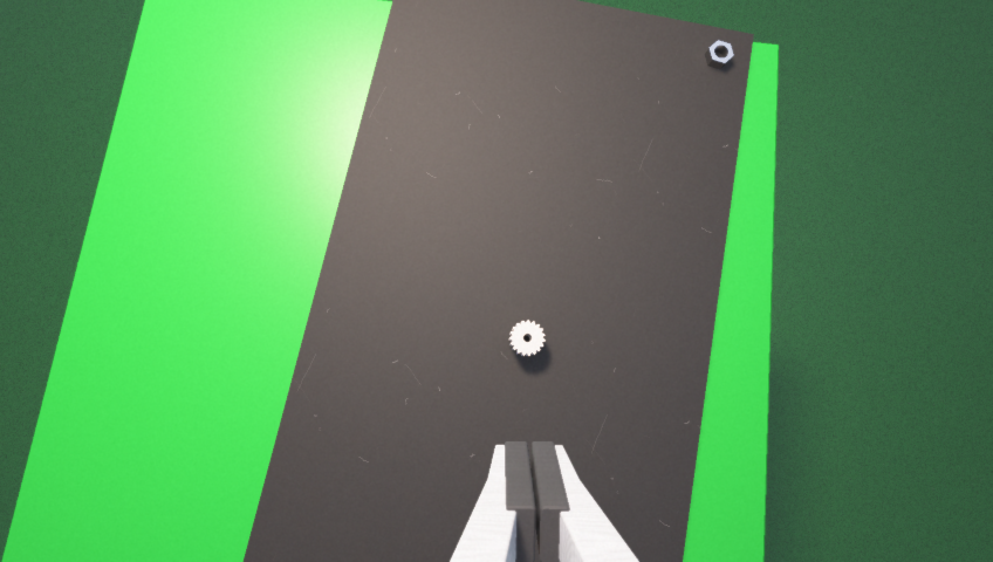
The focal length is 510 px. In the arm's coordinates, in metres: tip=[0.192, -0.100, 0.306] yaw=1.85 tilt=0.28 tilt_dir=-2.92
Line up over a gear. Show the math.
Gear: pixel (526, 330)
Spot straight below the gripper: (506, 405)
Error right in the image ≈ 0.013 m
Error up in the image ≈ 0.058 m
Image right, in the arm's axes = (cos(yaw), sin(yaw)) = (cos(1.85), sin(1.85)) = (-0.276, 0.961)
Image up, in the arm's axes = (-sin(yaw), cos(yaw)) = (-0.961, -0.276)
Move = error right × image right + error up × image up = 0.013 × (-0.276, 0.961) + 0.058 × (-0.961, -0.276) = (-0.059, -0.004) m
New position = tip + move = (0.192, -0.100) + (-0.059, -0.004) = (0.133, -0.104) m
Distance to move = √((-0.059)² + (-0.004)²) = 0.059 m
Already lined up (within 0.02 m)? 0.059 ≥ 0.02, so no
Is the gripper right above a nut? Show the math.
Nut: pixel (723, 50)
Spot straight below the gripper: (506, 405)
Error right in the image ≈ 0.189 m
Error up in the image ≈ 0.307 m
Image right, in the arm's axes = (cos(yaw), sin(yaw)) = (cos(1.85), sin(1.85)) = (-0.276, 0.961)
Image up, in the arm's axes = (-sin(yaw), cos(yaw)) = (-0.961, -0.276)
Move = error right × image right + error up × image up = 0.189 × (-0.276, 0.961) + 0.307 × (-0.961, -0.276) = (-0.347, 0.097) m
New position = tip + move = (0.192, -0.100) + (-0.347, 0.097) = (-0.155, -0.003) m
Distance to move = √((-0.347)² + 0.097²) = 0.360 m
Lined up (within 0.02 m)? 0.360 ≥ 0.02, so no
